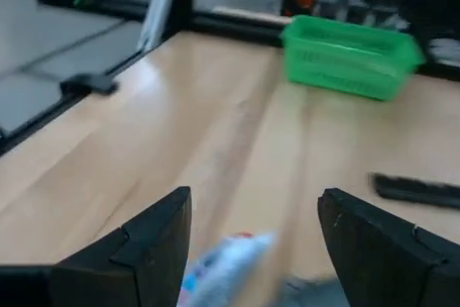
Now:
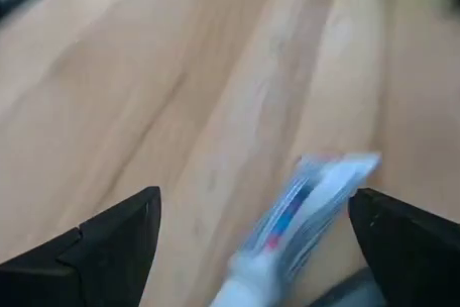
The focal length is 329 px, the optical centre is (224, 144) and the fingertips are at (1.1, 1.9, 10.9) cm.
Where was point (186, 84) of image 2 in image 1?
[138, 189]
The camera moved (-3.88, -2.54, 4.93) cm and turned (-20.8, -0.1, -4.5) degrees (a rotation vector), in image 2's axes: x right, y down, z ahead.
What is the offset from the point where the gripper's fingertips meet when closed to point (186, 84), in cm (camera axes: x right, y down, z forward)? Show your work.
In image 1: (138, 189)
Lens distortion: small
With the camera's turn undone = (138, 189) rotated by (20.8, 0.1, 4.5) degrees = (138, 61)
Shift in x = 138 - 186 = -48 px
Pixels from centre = 138 - 224 = -86 px
Depth = (focal length · move right - pixels from centre · move ahead) / shift = (329 · (-3.88) - (-86) · 4.93) / (-48) = (-1276.52 - (-423.98)) / (-48) = -852.54 / (-48) = 17.8 cm
Right of the camera = (x - centre x) · depth / focal length = (186 - 224) · 17.8 / 329 = -2.1 cm
Down from the camera = (y - centre y) · depth / focal length = (84 - 144) · 17.8 / 329 = -3.2 cm
Offset = (right, down, depth) - fingertips = (-2.1, -3.2, 17.8) - (1.1, 1.9, 10.9) = (-3.2, -5.1, 6.9) cm
Would the fingertips close on that exact spot? no
